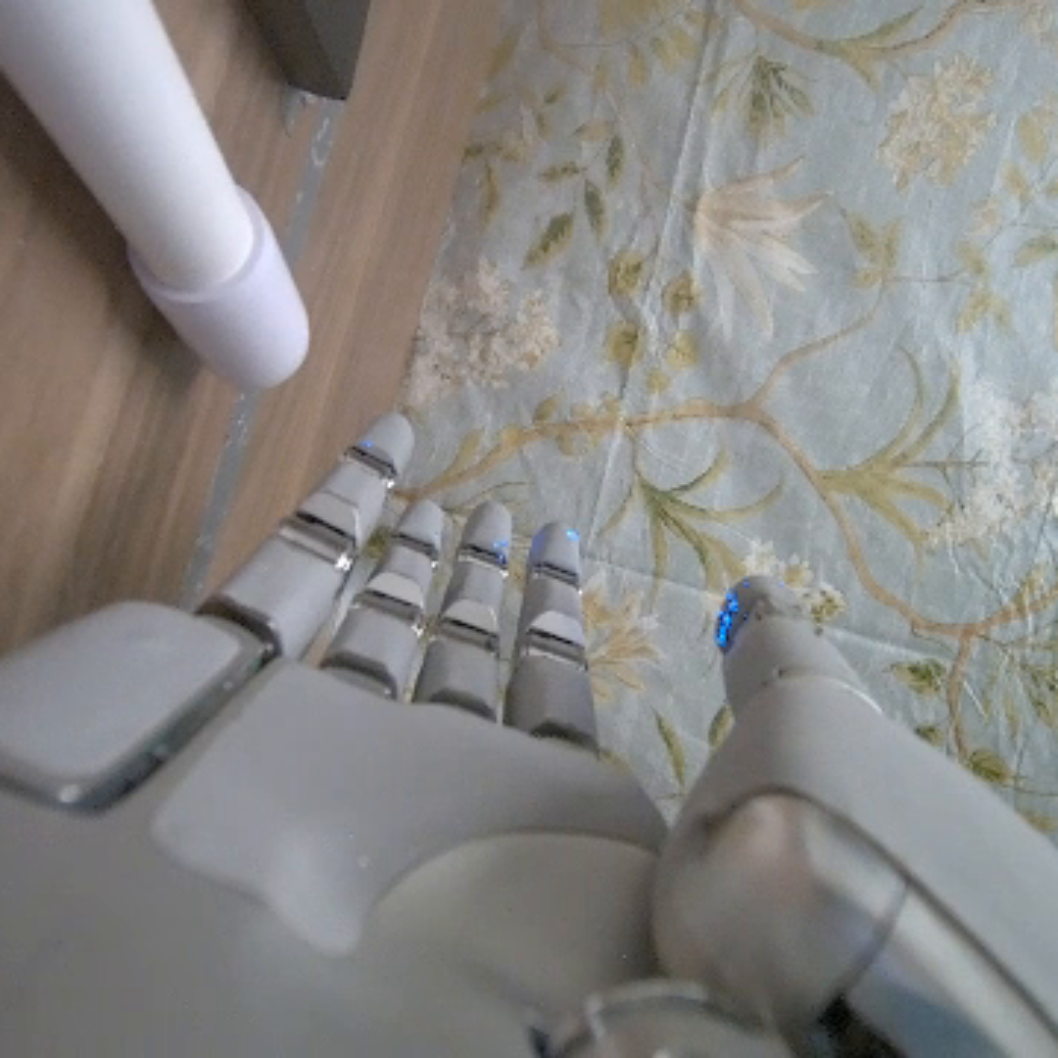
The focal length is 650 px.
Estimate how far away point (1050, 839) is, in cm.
51.6
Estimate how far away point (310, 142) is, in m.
0.25
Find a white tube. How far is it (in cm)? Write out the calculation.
Location: (192, 218)
Edge pixels: (100, 203), (209, 128)
Apparent size = sqrt((209 - 100)^2 + (203 - 128)^2) = 132 px
Physical size ≈ 2.6 cm
Depth = focal length * physical size / apparent size = 650 * 2.6 / 132 = 12.8 cm
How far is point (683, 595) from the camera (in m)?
0.50
